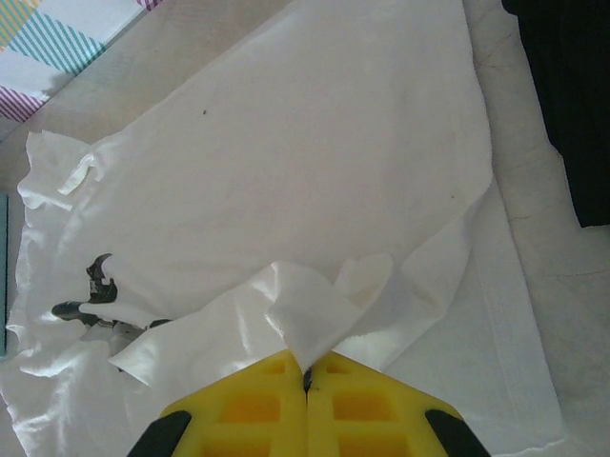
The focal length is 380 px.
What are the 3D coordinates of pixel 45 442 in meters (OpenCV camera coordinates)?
(-0.321, 0.268, 0.468)

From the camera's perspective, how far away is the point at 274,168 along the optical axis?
294mm

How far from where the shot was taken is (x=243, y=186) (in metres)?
0.312

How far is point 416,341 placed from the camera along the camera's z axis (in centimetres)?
21.9

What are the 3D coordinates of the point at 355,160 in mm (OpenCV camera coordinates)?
(37, -47, 254)

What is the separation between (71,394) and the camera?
44.4 centimetres

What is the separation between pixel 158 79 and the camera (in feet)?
1.309

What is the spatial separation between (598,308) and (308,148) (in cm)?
19.6

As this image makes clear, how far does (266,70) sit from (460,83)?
6.25 inches

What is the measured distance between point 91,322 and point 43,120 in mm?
346

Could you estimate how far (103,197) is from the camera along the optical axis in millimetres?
442

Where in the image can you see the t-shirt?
(324, 319)

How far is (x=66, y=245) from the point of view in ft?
1.592

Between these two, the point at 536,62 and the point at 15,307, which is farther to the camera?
the point at 15,307

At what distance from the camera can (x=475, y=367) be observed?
20.1cm

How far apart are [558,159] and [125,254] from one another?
391mm

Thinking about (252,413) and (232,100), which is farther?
(232,100)

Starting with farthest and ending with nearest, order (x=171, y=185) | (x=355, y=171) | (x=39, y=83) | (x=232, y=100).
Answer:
(x=39, y=83), (x=171, y=185), (x=232, y=100), (x=355, y=171)

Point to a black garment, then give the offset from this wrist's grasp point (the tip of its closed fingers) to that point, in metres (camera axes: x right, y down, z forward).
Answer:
(567, 95), offset (0.121, -0.096, 0.077)
